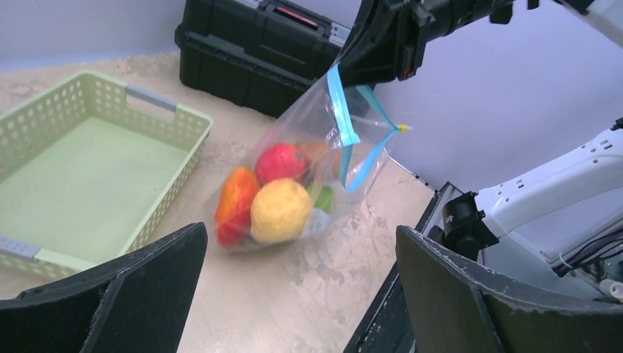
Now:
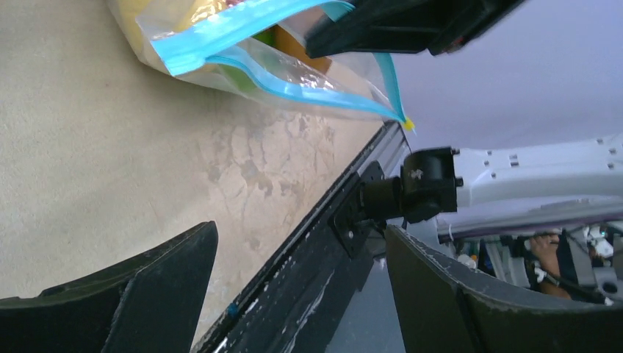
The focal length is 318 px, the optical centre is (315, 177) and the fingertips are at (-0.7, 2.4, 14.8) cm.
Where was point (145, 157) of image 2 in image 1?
[255, 283]
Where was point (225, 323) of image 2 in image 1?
out of view
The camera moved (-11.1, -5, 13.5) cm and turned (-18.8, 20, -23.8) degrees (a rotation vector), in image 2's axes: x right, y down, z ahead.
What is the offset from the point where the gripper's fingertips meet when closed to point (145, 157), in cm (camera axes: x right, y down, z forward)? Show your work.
In image 1: (255, 283)
Lens distortion: small
Without the rotation = (255, 283) rotated by (18.8, -20, 23.8) degrees = (112, 123)
Parallax in y = 123 - 157 = -34 px
Pixels from centre = 123 - 177 = -54 px
Depth = (focal length × move down - pixels from centre × move ahead) / parallax = (318 × (-5) - (-54) × 13.5) / (-34) = (-1590 - (-729)) / (-34) = -861 / (-34) = 25.3 cm
Right of the camera = (x - centre x) × depth / focal length = (145 - 315) × 25.3 / 318 = -13.5 cm
Down from the camera = (y - centre y) × depth / focal length = (157 - 177) × 25.3 / 318 = -1.6 cm
From the fingertips = (right, down, depth) - fingertips = (-13.5, -1.6, 25.3) - (-0.7, 2.4, 14.8) = (-12.8, -4.0, 10.5) cm
Would closing now pinch that exact spot? no
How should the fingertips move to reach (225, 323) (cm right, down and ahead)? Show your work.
In image 1: out of view, so can't triangulate
Estimated depth ≈ 27.4 cm
Right of the camera = (x - centre x) × depth / focal length = (225 - 315) × 27.4 / 318 = -7.8 cm
Down from the camera = (y - centre y) × depth / focal length = (323 - 177) × 27.4 / 318 = 12.6 cm
From the fingertips = (right, down, depth) - fingertips = (-7.8, 12.6, 27.4) - (-0.7, 2.4, 14.8) = (-7.1, 10.2, 12.6) cm
Would closing now pinch that exact spot? no
